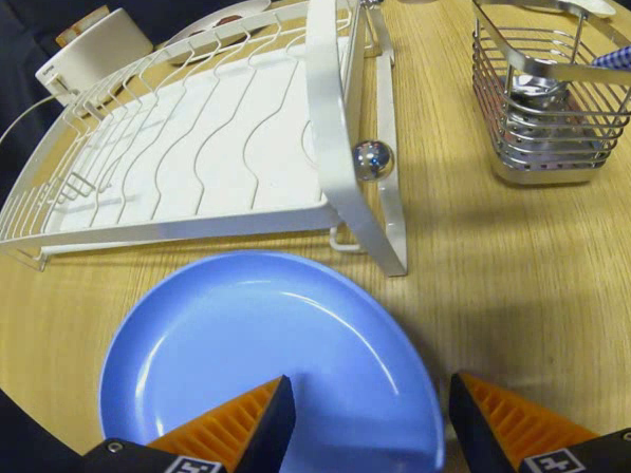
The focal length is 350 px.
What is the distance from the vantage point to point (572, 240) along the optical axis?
152mm

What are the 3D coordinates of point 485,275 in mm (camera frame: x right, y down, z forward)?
(88, 23, 164)

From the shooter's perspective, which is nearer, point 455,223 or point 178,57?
point 455,223

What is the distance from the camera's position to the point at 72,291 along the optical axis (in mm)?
263

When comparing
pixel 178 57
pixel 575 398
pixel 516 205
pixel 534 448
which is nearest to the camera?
pixel 534 448

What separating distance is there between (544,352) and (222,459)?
0.495 feet

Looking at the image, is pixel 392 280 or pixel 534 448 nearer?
pixel 534 448

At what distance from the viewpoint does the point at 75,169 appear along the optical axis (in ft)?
1.187

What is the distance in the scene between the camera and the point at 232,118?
28.2 cm

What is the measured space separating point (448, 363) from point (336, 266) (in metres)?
0.087

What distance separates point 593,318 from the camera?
0.129 m

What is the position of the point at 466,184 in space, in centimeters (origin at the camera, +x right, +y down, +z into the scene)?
(9.1, -3.7, 19.4)

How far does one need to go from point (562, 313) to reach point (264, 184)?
0.665ft

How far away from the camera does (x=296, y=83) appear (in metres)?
0.280

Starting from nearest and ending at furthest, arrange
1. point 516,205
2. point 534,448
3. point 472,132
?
point 534,448, point 516,205, point 472,132

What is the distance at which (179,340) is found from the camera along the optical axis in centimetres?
18.2

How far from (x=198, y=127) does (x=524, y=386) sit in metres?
0.333

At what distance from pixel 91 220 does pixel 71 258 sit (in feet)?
0.172

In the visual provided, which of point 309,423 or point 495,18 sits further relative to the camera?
point 495,18

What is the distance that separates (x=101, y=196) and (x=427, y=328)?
0.323m

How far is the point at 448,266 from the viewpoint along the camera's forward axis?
0.570 feet

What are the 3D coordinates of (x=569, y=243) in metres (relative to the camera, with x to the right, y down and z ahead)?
(0.137, 0.004, 0.152)

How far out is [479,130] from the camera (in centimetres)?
20.9
